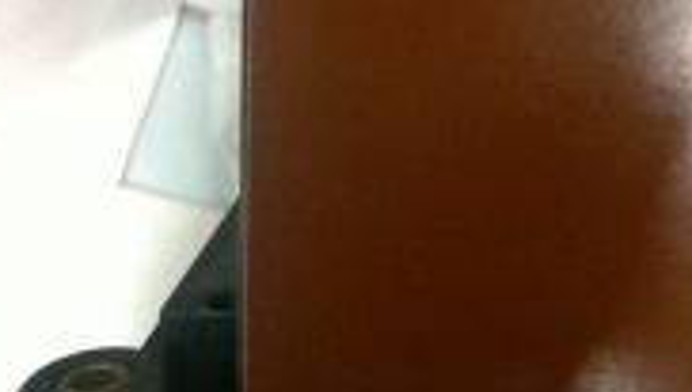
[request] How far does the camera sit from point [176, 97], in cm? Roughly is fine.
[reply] Roughly 25 centimetres
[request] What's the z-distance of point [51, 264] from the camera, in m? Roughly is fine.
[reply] Roughly 0.25 metres
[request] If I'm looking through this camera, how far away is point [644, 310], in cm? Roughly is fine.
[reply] Roughly 7 centimetres
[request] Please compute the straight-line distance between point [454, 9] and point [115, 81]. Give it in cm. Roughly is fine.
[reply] Roughly 20 centimetres
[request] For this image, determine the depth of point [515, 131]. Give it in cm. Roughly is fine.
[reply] Roughly 7 centimetres
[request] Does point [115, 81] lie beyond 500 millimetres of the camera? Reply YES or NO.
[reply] NO
